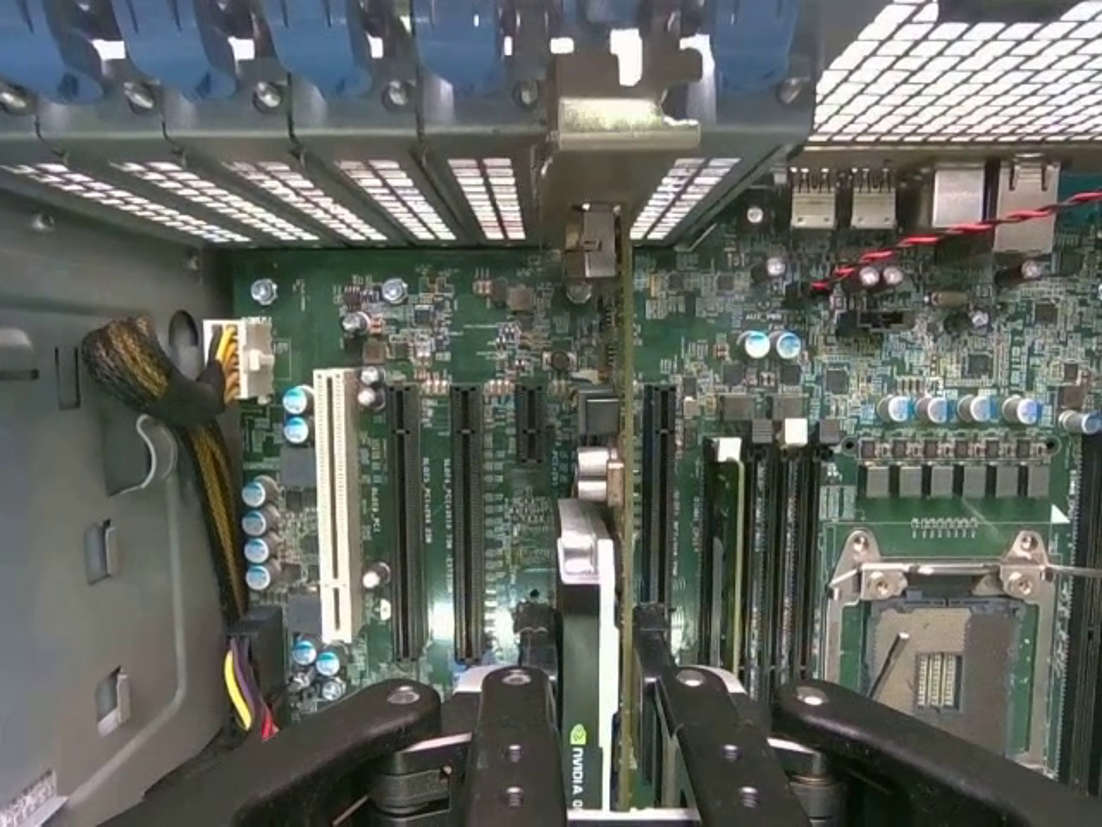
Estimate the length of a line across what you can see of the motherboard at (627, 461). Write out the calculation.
True size ≈ 27.5 cm
Edges: (242, 435), (1078, 493)
Size in the image = √((1078 − 242)² + (493 − 435)²) = 838 px
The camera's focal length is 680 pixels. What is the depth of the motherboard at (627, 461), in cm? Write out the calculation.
Depth = focal length × true size ÷ size in the image = 680 × 27.5 ÷ 838 = 22.3 cm
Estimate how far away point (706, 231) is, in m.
0.20
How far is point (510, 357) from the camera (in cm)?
21.7
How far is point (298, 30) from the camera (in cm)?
9.1
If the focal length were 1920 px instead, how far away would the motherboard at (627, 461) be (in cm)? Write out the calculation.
Depth = focal length × true size ÷ size in the image = 1920 × 27.5 ÷ 838 = 63.0 cm
